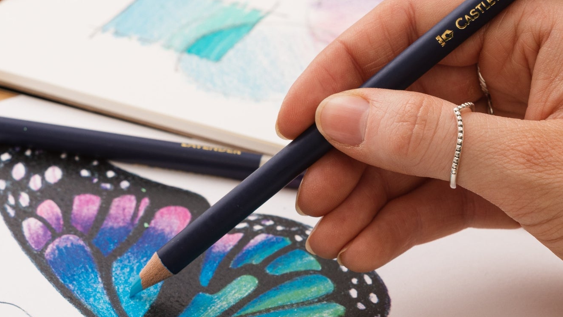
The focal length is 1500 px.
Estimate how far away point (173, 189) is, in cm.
42.2
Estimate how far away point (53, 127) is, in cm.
43.1
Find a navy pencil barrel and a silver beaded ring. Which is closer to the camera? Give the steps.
Navy pencil barrel: pixel (42, 137), depth ≈ 43.0 cm
Silver beaded ring: pixel (458, 140), depth ≈ 36.8 cm
Depths: 36.8 < 43.0
Closer to the camera: silver beaded ring
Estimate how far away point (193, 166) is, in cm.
42.5
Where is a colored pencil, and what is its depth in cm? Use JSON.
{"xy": [420, 55], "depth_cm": 38.8}
